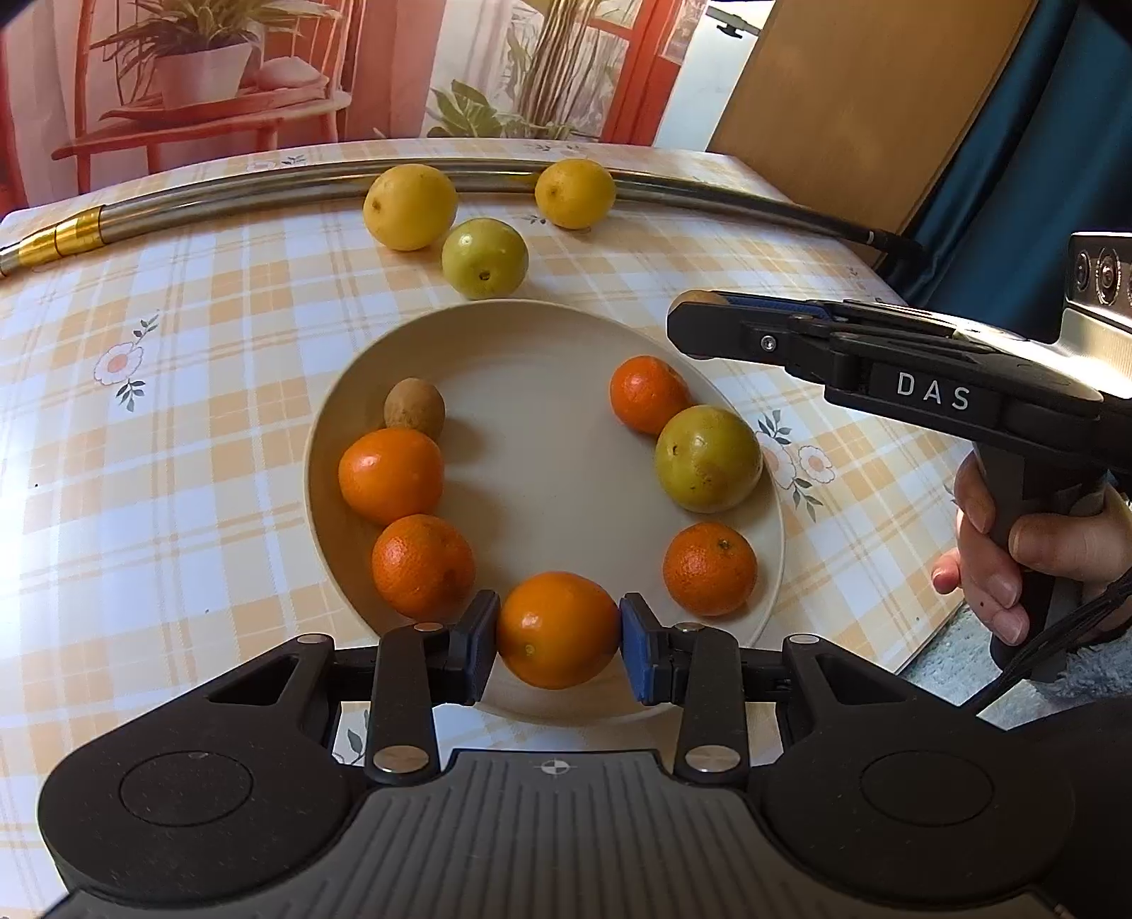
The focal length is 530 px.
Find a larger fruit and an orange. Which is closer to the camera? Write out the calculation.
Larger fruit: pixel (709, 457), depth: about 20.9 cm
Orange: pixel (559, 626), depth: about 12.8 cm
Comparison: 12.8 < 20.9
Closer: orange
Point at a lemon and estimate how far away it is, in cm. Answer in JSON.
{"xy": [410, 202], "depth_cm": 26.4}
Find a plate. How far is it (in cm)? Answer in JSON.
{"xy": [548, 483], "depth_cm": 22.7}
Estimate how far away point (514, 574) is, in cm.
19.9
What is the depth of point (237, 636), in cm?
15.9
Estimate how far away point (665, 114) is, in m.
0.722
